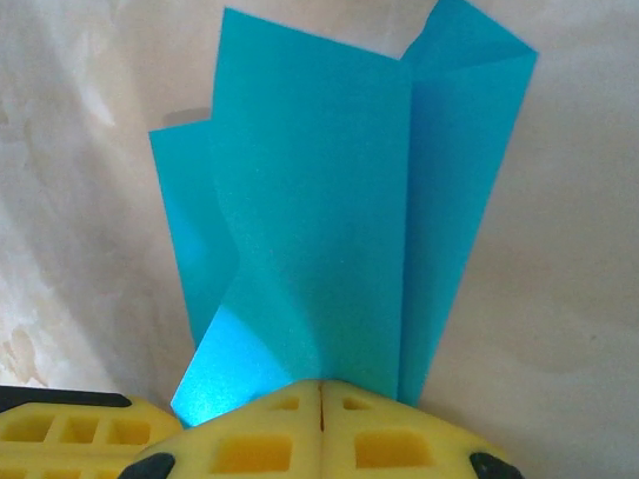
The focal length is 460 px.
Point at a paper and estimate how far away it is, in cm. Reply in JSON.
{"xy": [341, 245], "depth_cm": 8.0}
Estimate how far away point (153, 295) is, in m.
0.127
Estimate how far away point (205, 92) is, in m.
0.097
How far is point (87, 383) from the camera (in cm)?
16.8
